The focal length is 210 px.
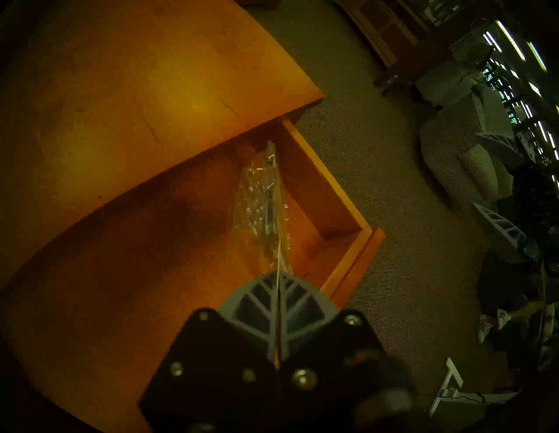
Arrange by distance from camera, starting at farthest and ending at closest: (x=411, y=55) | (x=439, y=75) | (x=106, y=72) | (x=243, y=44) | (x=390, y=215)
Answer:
(x=439, y=75), (x=411, y=55), (x=390, y=215), (x=243, y=44), (x=106, y=72)

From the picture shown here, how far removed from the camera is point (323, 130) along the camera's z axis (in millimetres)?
1237

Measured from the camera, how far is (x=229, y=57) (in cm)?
21.4

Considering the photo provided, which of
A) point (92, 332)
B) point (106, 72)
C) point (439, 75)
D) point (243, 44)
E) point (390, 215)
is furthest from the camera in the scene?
point (439, 75)

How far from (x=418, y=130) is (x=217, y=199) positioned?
2.414 m

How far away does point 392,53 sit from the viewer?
1.852 m

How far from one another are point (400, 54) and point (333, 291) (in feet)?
8.487

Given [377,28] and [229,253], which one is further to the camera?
[377,28]

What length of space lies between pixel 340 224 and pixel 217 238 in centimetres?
16.6

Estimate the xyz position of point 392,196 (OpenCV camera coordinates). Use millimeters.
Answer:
(767, -141, 1385)

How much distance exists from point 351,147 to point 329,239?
1.165 metres

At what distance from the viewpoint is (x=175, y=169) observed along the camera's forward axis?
6.30 inches

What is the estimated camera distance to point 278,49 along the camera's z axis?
0.853ft

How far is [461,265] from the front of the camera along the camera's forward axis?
1.641 meters

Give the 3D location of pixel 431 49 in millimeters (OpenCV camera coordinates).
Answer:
(1246, -1373, 1371)

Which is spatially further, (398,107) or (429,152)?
(398,107)

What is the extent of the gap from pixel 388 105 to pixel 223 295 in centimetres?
218.4

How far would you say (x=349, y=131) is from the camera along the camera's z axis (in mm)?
1363

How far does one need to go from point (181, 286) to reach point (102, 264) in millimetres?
84

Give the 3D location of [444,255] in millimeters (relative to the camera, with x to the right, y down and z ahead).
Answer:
(1306, 298, 1526)

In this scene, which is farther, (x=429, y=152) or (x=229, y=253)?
(x=429, y=152)

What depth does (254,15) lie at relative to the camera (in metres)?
1.287

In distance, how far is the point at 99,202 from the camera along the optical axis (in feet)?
0.402
